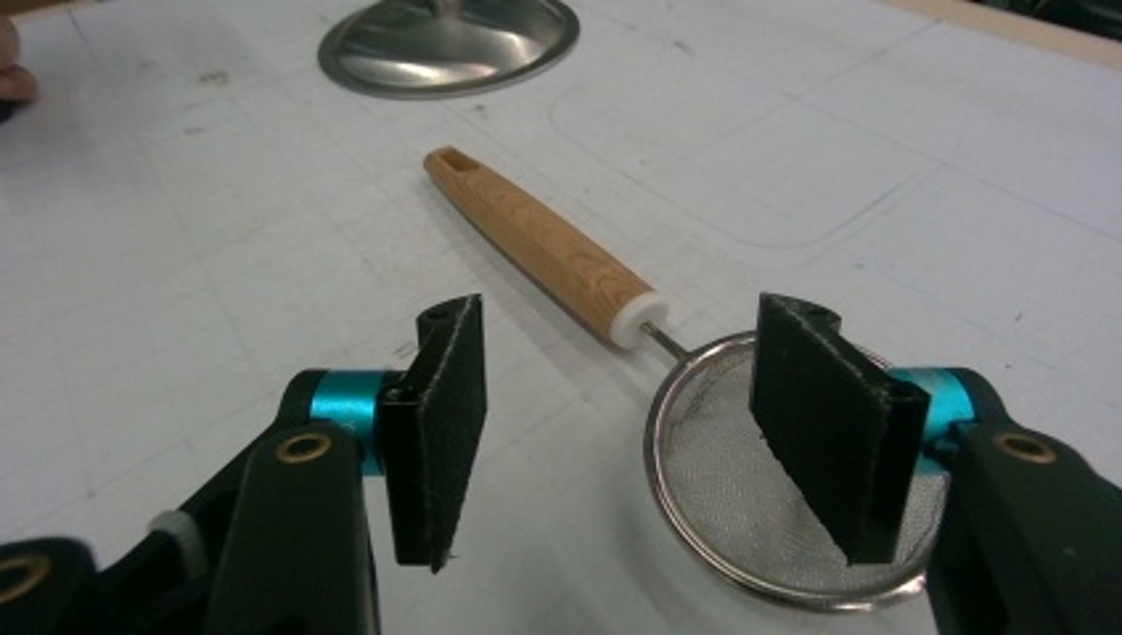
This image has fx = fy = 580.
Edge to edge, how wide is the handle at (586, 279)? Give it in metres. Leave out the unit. 0.020
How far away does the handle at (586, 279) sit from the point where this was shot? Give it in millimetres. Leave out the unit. 168
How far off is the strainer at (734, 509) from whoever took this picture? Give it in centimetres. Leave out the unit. 14.0
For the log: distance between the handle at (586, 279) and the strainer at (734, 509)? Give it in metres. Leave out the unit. 0.073
